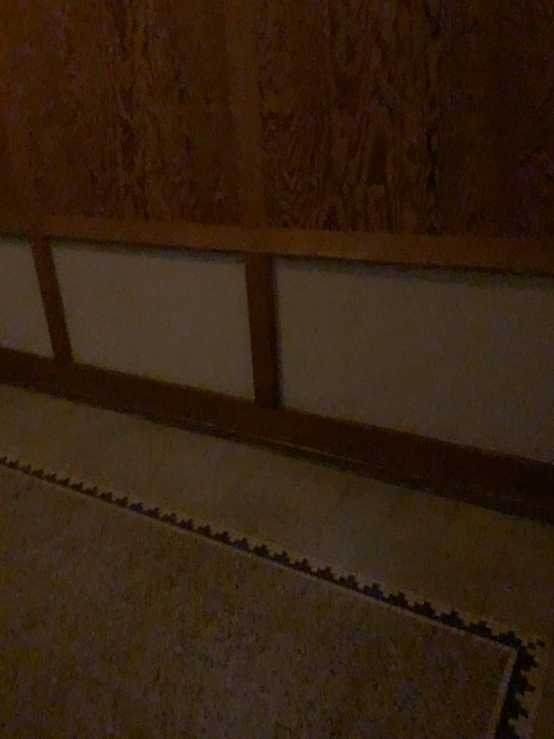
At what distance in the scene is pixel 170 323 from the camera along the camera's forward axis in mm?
2822

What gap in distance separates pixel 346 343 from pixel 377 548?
30.2 inches

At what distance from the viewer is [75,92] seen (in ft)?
8.48

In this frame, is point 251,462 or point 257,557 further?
point 251,462

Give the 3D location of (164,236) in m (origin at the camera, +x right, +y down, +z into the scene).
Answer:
(-0.48, -0.53, 2.63)

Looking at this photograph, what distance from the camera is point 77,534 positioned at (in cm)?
222

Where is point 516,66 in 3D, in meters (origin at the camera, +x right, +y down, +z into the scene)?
(0.67, -0.82, 1.72)

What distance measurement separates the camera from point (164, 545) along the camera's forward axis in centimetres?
214

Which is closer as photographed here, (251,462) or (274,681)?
(274,681)

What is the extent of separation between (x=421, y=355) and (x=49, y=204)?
1901 millimetres

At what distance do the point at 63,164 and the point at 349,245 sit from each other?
1.43m

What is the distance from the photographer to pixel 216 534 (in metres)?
2.19

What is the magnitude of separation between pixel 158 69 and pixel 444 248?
50.2 inches

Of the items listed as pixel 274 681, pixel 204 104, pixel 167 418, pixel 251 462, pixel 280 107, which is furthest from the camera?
pixel 167 418

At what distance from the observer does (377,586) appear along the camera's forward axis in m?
1.91

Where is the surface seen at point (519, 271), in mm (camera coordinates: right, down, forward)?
(764, -282, 1928)

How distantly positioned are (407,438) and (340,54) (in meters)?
1.38

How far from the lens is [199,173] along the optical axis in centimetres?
241

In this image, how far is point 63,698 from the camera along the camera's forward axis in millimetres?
1608

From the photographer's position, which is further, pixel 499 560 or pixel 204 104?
pixel 204 104

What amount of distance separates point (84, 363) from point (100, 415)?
1.10 ft

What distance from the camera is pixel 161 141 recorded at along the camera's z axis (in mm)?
2441

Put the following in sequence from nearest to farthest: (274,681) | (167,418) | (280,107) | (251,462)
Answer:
(274,681)
(280,107)
(251,462)
(167,418)
